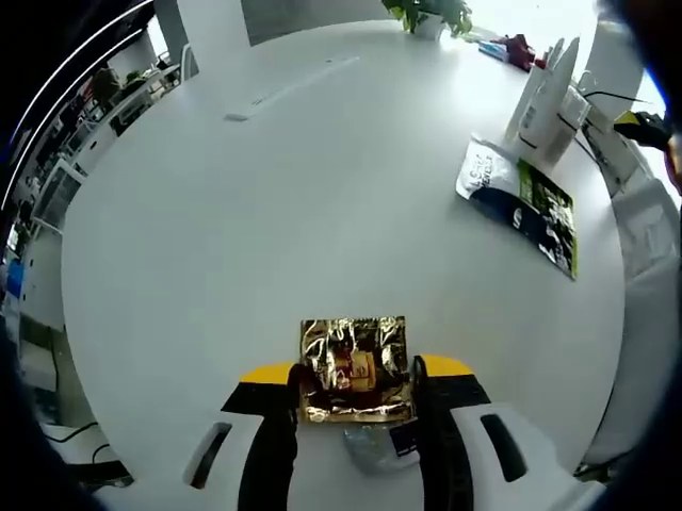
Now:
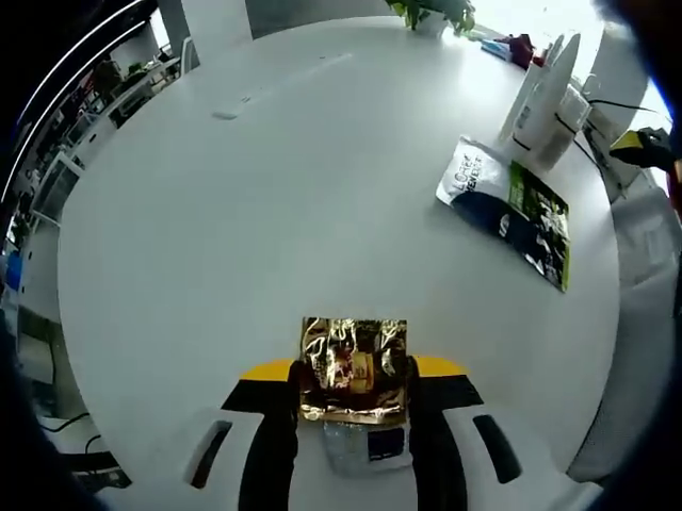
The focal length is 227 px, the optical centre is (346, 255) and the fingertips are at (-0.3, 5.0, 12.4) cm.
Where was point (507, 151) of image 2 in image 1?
[515, 150]
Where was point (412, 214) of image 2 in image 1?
[427, 211]
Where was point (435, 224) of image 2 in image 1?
[454, 218]
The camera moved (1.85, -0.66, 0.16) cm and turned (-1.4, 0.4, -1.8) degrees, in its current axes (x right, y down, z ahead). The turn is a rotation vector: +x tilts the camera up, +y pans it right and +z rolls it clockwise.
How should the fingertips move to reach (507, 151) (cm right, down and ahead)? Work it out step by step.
Match in image 1: (515, 150)
Lens distortion: too large to triangulate
Depth ≈ 18.3 cm
Right of the camera ≈ 17.7 cm
Down from the camera ≈ -11.4 cm
From the fingertips = (right, down, depth) − fingertips = (17.7, -11.4, 18.3) − (-0.3, 5.0, 12.4) = (18.0, -16.4, 5.9) cm
Between the fingers? no
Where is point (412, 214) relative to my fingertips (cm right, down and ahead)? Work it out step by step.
Match in image 1: (427, 211)
Lens distortion: too large to triangulate
Depth ≈ 16.0 cm
Right of the camera ≈ 4.9 cm
Down from the camera ≈ -3.0 cm
From the fingertips = (right, down, depth) − fingertips = (4.9, -3.0, 16.0) − (-0.3, 5.0, 12.4) = (5.2, -8.0, 3.6) cm
Between the fingers? no
